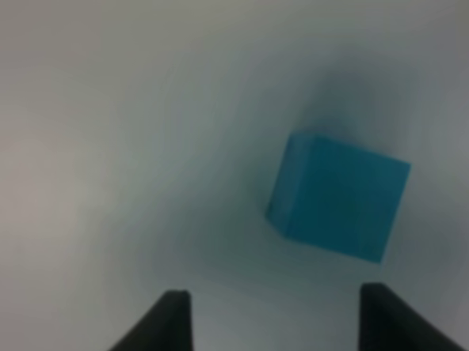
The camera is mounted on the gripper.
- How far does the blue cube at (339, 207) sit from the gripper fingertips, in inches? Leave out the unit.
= 2.7
